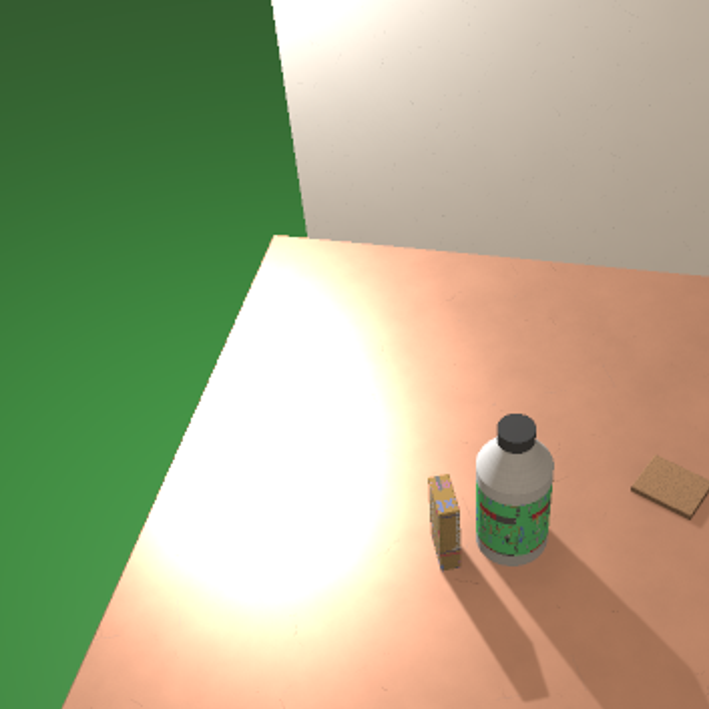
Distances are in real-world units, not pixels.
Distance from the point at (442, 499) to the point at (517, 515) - 60mm
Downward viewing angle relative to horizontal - 44 deg
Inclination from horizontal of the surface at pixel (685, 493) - 0 deg
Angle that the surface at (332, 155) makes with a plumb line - 0 deg
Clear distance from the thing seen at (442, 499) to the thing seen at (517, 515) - 19mm
